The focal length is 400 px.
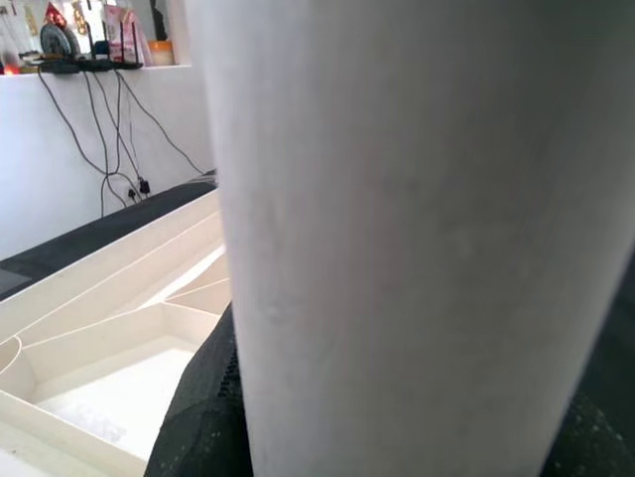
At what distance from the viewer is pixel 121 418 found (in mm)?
256

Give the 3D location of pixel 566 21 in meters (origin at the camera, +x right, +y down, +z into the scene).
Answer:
(0.023, -0.020, 0.037)

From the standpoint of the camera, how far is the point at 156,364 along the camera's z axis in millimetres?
290

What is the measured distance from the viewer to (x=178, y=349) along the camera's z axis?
30.3 centimetres

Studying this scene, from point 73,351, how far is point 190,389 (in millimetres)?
273

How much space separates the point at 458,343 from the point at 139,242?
16.16 inches

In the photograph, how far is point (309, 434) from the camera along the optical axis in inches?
2.39

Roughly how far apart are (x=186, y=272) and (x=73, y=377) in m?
0.141

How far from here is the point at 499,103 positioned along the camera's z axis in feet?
0.130

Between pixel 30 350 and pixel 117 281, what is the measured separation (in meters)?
0.089

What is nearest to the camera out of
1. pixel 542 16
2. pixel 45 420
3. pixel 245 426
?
pixel 542 16

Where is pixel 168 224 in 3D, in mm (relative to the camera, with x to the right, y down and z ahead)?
(-163, -13, 445)

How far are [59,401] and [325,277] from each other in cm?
29.2

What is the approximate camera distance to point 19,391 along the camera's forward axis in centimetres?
26.3

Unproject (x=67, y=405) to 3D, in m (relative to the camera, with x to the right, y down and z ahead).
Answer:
(-0.162, 0.111, 0.263)

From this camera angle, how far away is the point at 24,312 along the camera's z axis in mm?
313

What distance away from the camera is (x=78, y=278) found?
0.353 m

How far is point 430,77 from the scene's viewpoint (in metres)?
0.039

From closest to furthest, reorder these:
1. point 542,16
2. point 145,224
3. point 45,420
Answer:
1. point 542,16
2. point 45,420
3. point 145,224

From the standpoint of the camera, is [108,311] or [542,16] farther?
[108,311]

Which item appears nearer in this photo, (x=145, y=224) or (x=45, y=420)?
(x=45, y=420)

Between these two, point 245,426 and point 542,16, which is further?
point 245,426
